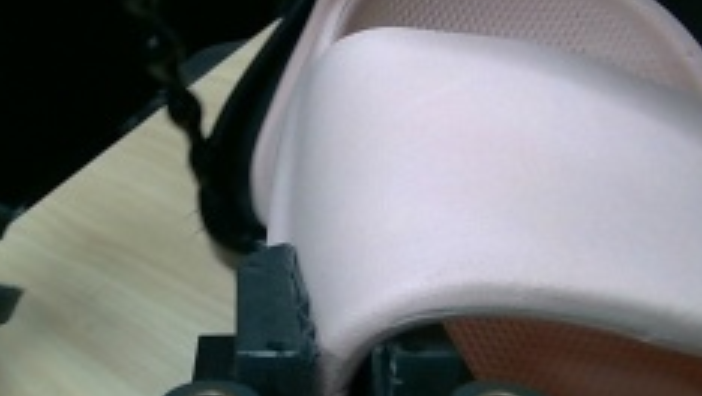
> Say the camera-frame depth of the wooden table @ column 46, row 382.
36.7 cm
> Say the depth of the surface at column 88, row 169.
54.5 cm
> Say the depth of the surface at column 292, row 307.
8.7 cm
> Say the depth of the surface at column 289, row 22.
33.1 cm
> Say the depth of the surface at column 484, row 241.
9.1 cm
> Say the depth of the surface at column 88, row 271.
43.9 cm
